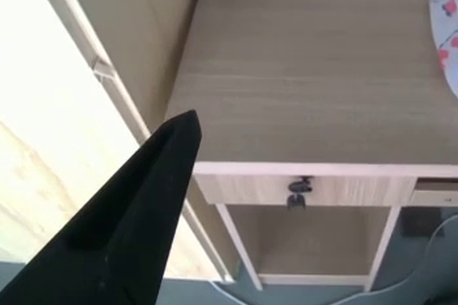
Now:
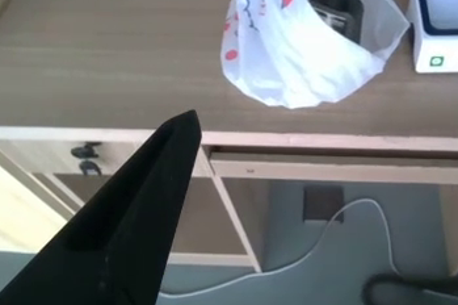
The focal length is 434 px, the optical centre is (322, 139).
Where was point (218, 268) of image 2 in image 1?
[330, 288]
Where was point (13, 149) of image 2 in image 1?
[213, 183]
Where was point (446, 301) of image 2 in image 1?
out of view
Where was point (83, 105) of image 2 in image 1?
[309, 138]
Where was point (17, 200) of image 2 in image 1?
hidden
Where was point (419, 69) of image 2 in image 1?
out of view
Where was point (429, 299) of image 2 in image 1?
out of view
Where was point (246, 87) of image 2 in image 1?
out of view
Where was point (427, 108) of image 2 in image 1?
out of view
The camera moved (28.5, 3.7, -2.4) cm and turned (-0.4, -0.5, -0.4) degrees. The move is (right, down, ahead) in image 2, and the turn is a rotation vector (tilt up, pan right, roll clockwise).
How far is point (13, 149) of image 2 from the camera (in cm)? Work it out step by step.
Same point in image 1: (213, 183)
Lens distortion: small
Corrected for the turn = (213, 183) rotated by (0.4, 0.5, 0.4) degrees = (217, 179)
Parallax in x = 217 − 13 = 204 px
Pixels from centre = 217 − 322 = -105 px
Depth = (focal length × move right − pixels from centre × move ahead) ÷ parallax = (434 × 28.5 − (-105) × (-2.4)) ÷ 204 = (12369 − 252) ÷ 204 = 12117 ÷ 204 = 59.4 cm
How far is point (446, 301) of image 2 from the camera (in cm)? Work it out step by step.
Same point in image 1: out of view, so can't triangulate
Depth ≈ 111.7 cm
